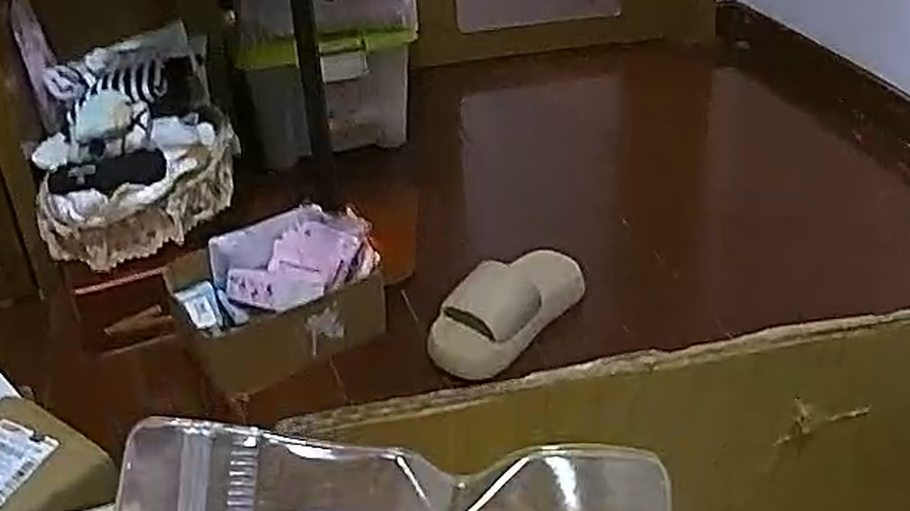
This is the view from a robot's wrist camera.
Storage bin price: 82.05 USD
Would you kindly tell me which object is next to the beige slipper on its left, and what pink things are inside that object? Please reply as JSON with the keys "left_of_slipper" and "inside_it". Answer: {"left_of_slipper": "open cardboard box", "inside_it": "pink packages"}
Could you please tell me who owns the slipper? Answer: The photo can't tell me that.
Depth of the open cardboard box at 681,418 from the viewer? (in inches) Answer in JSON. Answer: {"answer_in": 8.3}
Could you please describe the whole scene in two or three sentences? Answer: The photo shows a shiny reddish-brown floor with a beige slide slipper and a cardboard box holding pink items. Behind them are a basket with a frilly edge and a clear plastic bin with a green rim. In the foreground are a clear plastic object and the edge of a large piece of cardboard.
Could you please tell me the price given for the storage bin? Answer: The storage bin's price is given as 82.05 USD.
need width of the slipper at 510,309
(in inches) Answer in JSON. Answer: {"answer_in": 4.5}
